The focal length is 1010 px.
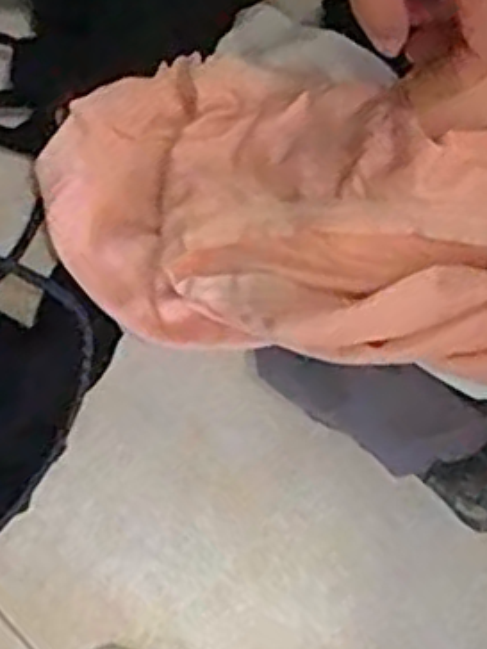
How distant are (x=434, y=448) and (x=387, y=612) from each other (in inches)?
3.00

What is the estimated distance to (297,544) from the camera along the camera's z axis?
0.458 meters

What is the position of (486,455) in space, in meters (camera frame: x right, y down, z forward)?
(0.101, 0.054, 0.428)

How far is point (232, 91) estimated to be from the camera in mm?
439

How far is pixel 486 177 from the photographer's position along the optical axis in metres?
0.375

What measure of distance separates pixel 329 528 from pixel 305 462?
0.096 ft

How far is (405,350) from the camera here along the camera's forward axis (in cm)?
39.3

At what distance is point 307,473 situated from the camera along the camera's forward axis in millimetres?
460

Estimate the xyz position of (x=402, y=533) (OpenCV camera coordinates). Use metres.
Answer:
(0.069, 0.089, 0.451)

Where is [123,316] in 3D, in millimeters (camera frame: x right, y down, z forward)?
(-51, -4, 454)

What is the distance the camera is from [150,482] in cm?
46.5

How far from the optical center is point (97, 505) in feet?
1.522

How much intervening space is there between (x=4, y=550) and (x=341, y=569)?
144 mm

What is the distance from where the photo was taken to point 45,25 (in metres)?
0.472

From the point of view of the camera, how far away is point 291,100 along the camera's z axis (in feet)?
1.427

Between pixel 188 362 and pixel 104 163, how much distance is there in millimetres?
97

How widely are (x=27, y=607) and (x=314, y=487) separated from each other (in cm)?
13.0

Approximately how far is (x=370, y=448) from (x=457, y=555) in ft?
0.207
